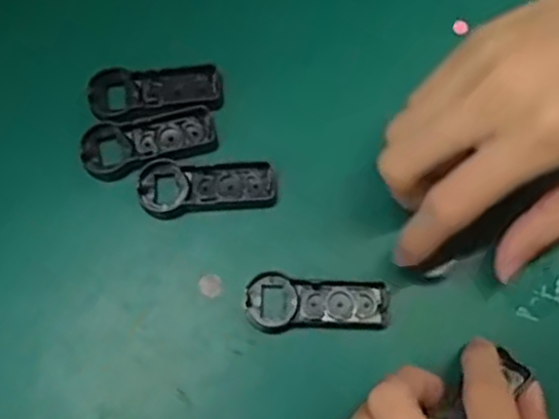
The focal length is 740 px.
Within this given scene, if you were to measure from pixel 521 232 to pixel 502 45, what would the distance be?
0.07 meters

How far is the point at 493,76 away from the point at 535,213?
58mm

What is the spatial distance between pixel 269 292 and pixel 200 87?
92 millimetres

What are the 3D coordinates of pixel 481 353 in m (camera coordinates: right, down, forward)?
(0.071, 0.051, 0.264)

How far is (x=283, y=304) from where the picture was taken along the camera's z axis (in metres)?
0.29

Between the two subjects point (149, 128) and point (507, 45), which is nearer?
point (507, 45)

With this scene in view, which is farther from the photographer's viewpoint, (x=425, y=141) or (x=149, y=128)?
(x=149, y=128)

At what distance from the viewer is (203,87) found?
31.4cm

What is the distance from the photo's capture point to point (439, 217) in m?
0.24

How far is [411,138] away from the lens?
256 mm

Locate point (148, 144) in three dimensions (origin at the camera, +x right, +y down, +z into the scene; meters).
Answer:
(-0.055, -0.027, 0.309)

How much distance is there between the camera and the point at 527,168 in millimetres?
232

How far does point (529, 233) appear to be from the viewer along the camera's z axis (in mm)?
271

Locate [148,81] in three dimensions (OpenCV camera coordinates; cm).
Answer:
(-5.6, -5.4, 31.2)

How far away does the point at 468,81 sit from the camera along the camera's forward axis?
0.805 ft

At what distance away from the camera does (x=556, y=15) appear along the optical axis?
249mm

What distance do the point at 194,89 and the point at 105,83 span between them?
0.124ft

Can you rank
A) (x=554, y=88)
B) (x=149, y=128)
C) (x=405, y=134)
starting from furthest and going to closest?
1. (x=149, y=128)
2. (x=405, y=134)
3. (x=554, y=88)

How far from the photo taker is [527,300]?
29.1 centimetres

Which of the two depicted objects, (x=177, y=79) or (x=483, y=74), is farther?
(x=177, y=79)

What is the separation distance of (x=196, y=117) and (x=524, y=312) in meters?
0.15

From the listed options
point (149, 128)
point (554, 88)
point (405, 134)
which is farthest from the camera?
point (149, 128)

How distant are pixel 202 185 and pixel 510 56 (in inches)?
5.01
